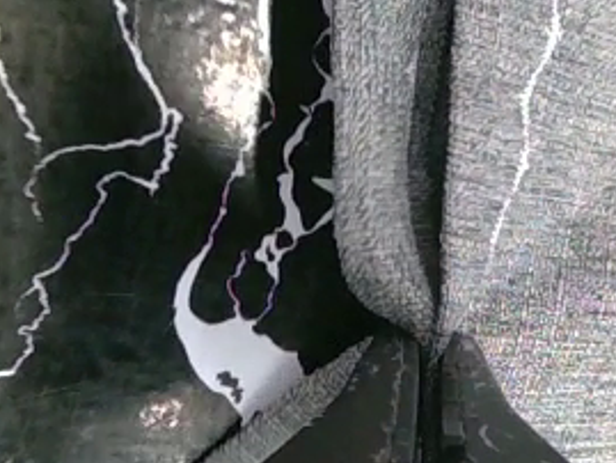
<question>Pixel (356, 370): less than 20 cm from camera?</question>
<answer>Yes.</answer>
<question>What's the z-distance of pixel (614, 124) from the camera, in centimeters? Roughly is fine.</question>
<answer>16 cm, roughly.</answer>
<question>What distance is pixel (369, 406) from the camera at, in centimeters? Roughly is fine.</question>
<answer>11 cm.</answer>
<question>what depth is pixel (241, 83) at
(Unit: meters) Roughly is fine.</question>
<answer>Somewhere near 0.14 m.</answer>
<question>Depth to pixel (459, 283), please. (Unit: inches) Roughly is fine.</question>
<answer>Its depth is about 6 in.</answer>
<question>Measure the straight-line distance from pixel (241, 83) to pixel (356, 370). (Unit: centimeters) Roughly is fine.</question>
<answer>I get 5 cm.</answer>
